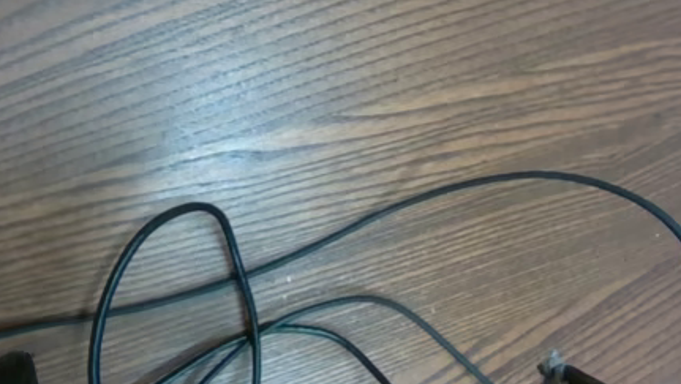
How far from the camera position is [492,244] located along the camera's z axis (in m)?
0.349

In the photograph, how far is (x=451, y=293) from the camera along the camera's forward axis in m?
0.337

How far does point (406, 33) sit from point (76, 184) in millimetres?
212

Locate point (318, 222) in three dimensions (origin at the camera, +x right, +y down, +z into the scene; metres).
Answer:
(-0.014, 0.018, 0.304)

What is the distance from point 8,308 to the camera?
0.796 ft

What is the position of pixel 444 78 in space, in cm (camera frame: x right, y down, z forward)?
(6.5, -7.2, 33.4)

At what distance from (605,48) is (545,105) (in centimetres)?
6.8

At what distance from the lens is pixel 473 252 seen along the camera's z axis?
343mm

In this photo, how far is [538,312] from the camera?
1.192ft

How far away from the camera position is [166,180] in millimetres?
271

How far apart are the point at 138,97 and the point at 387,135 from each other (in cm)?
14.7

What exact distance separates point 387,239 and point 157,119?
0.153m

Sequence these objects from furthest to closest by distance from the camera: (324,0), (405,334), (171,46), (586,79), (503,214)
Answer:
(586,79)
(503,214)
(405,334)
(324,0)
(171,46)

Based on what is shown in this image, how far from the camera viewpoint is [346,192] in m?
0.310

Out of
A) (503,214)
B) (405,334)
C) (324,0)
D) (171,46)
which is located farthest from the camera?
(503,214)

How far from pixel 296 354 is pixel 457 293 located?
0.113 metres

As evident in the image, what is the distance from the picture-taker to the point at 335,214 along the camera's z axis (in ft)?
1.008

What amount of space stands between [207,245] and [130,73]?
0.331 ft

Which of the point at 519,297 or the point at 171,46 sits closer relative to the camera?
the point at 171,46

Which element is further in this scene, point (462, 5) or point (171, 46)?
point (462, 5)

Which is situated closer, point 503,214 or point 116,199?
point 116,199

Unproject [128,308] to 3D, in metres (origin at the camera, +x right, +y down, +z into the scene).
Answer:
(-0.113, 0.062, 0.264)

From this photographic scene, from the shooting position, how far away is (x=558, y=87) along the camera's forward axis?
36.8cm
